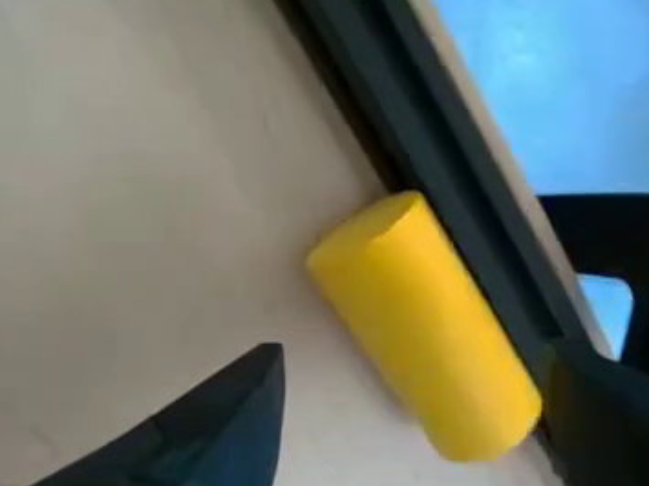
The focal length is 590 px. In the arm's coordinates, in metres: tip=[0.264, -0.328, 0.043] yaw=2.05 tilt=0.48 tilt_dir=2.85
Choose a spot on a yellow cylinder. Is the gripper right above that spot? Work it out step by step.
Yellow cylinder: pixel (393, 278)
Going straight down, the gripper lands at: (323, 341)
Gap right in the picture ≈ 0.009 m
Gap up in the picture ≈ 0.017 m
Picture right, in the arm's axes = (cos(yaw), sin(yaw)) = (cos(2.05), sin(2.05)) = (-0.461, 0.887)
Picture up, in the arm's axes = (-sin(yaw), cos(yaw)) = (-0.887, -0.461)
Move = gap right × picture right + gap up × picture up = 0.009 × (-0.461, 0.887) + 0.017 × (-0.887, -0.461) = (-0.019, 0.000) m
New position = tip + move = (0.264, -0.328) + (-0.019, 0.000) = (0.245, -0.328) m
Distance to move = √((-0.019)² + 0.000²) = 0.019 m
Lined up (within 0.02 m)? 0.019 < 0.02, so yes
